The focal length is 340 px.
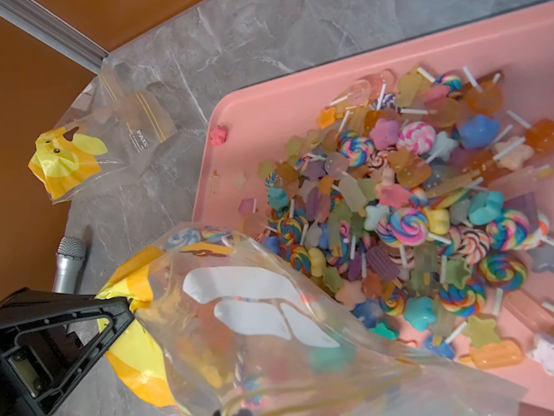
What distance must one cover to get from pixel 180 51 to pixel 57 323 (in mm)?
485

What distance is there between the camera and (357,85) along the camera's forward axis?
347 mm

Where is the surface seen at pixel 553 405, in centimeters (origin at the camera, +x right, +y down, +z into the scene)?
(16.9, 11.6, 22.6)

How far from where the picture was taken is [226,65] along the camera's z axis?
0.486m

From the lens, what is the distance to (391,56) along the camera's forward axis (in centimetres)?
34.4

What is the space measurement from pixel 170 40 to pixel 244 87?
0.227 m

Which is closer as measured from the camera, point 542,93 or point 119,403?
point 542,93

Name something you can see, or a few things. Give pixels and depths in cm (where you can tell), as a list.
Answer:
- grey microphone (69, 266): 54.3 cm
- candies (437, 213): 25.6 cm
- zip strip (303, 404)

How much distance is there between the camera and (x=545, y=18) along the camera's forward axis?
0.286 m

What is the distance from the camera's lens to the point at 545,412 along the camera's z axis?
22.5cm

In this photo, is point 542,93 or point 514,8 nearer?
point 542,93

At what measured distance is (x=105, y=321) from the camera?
19.9 centimetres

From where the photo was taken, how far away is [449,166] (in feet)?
0.898

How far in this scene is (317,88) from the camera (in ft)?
1.262

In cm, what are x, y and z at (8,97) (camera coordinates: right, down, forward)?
(-52.9, -20.2, 61.3)

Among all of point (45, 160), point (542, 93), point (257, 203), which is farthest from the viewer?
point (45, 160)

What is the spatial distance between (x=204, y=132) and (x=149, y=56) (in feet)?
0.813

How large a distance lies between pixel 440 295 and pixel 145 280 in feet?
0.685
